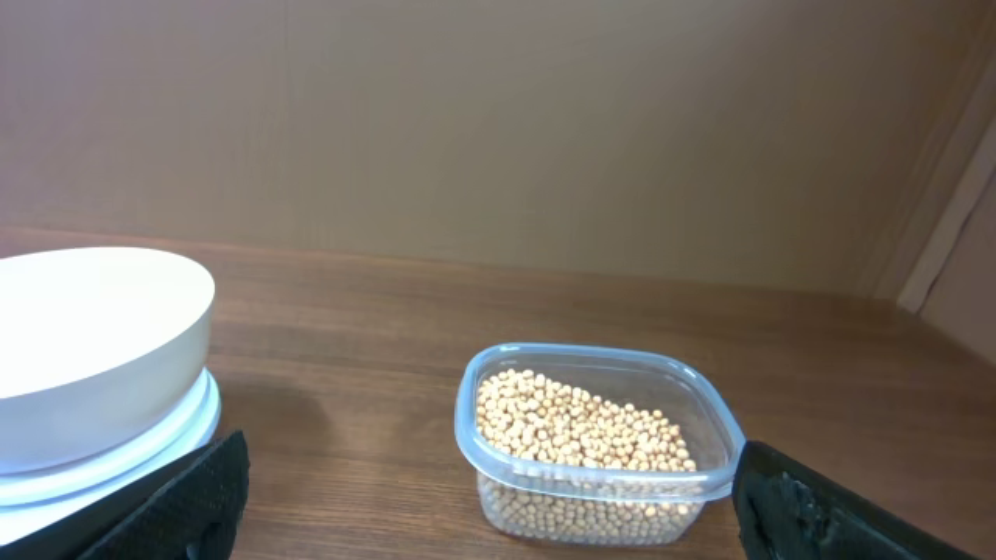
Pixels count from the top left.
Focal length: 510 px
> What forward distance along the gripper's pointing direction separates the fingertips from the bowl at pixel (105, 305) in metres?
Close to 0.237 m.
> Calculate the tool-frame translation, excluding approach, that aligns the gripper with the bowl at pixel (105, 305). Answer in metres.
The gripper should go 0.273 m to the left and 0.091 m down.
